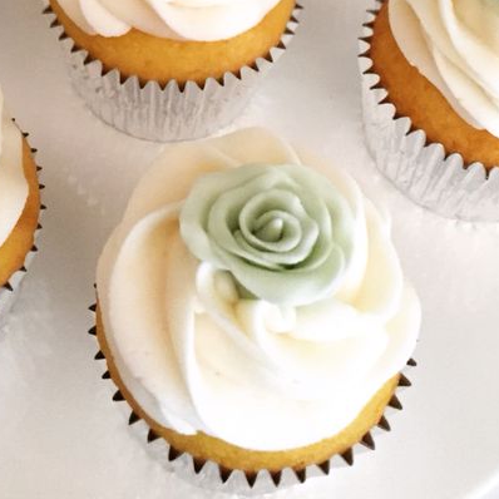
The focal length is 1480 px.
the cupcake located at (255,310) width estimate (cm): 7.1
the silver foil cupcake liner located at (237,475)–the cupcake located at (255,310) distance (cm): 4.2
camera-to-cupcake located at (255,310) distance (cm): 29.5
